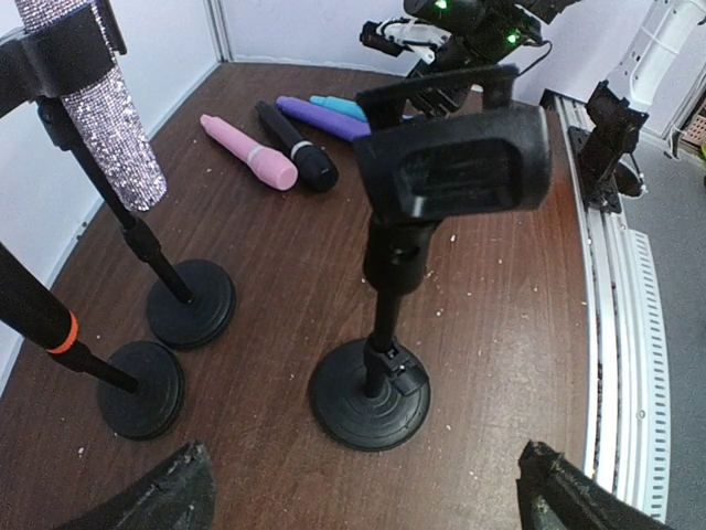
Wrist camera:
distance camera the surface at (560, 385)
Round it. It's 35 centimetres away.
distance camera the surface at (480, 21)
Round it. It's 28 centimetres away.
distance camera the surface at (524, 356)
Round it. It's 37 centimetres away.
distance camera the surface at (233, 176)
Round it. It's 50 centimetres away.
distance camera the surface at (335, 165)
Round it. It's 51 centimetres away.
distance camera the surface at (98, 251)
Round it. It's 43 centimetres away.
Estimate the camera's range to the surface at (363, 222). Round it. Depth: 45 centimetres.
